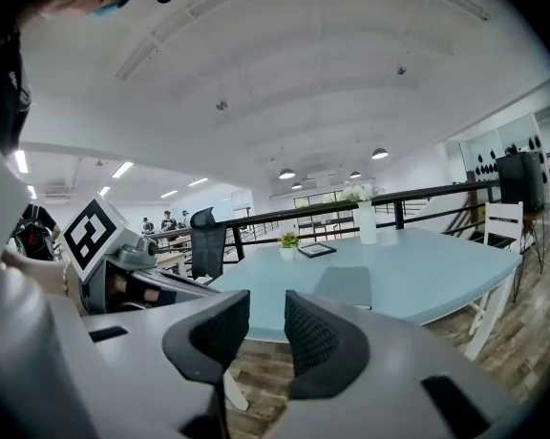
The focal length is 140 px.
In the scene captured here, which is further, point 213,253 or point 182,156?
point 182,156

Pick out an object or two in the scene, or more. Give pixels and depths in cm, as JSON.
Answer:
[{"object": "black office chair", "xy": [206, 246], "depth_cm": 114.3}]

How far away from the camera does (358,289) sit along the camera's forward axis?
13.39 inches

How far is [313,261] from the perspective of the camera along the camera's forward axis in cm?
64.0

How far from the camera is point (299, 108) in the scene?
119.29 inches

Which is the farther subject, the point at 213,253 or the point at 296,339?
the point at 213,253

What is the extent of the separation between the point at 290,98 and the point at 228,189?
13.507ft

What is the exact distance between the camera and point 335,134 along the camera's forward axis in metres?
4.059

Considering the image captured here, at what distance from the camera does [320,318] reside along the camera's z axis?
0.064m

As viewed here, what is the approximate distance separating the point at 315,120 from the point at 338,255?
13.658 feet

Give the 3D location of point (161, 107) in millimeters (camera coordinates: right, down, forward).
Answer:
(-1933, -1953, 1702)

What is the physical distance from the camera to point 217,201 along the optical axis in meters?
5.717

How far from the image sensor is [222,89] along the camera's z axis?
2.051m

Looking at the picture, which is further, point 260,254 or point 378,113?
point 378,113

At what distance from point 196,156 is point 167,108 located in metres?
1.156

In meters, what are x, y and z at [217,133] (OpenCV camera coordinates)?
(-1.477, -2.242, 3.247)

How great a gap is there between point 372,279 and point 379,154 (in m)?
4.705

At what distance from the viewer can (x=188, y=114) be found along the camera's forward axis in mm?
2293
